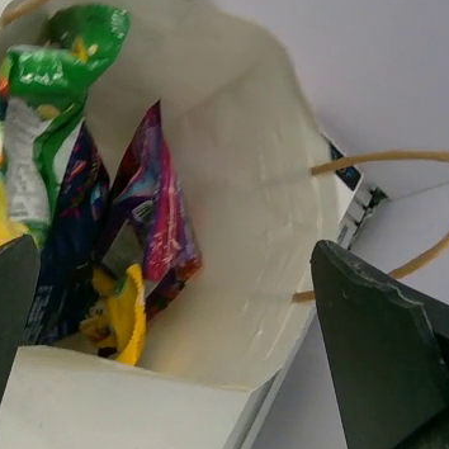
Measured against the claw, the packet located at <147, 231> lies left.
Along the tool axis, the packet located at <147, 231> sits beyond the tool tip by 12 cm.
